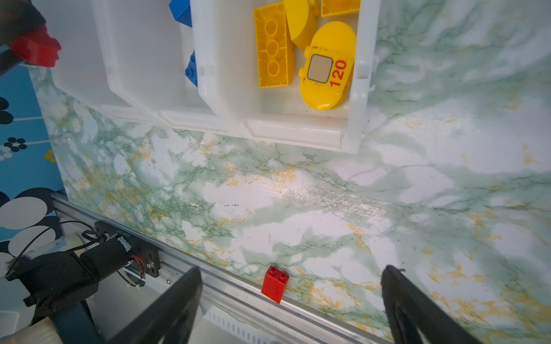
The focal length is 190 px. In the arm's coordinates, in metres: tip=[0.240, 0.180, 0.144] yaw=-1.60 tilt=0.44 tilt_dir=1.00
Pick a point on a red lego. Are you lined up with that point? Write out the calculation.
Red lego: at (276, 278)
Going straight down, the gripper lands at: (333, 185)
Offset right in the image ≈ -0.069 m
Offset up in the image ≈ -0.134 m
Image right, in the arm's axes = (cos(yaw), sin(yaw)) = (cos(-1.60), sin(-1.60)) = (-0.029, -1.000)
Image up, in the arm's axes = (-sin(yaw), cos(yaw)) = (1.000, -0.029)
Move = offset right · image right + offset up · image up = -0.069 · (-0.029, -1.000) + (-0.134) · (1.000, -0.029) = (-0.132, 0.073) m
Goal = tip + move = (0.240, 0.180) + (-0.132, 0.073) = (0.108, 0.253) m
Length of the move = √((-0.132)² + 0.073²) = 0.151 m
Lined up (within 0.02 m)? 0.151 ≥ 0.02, so no
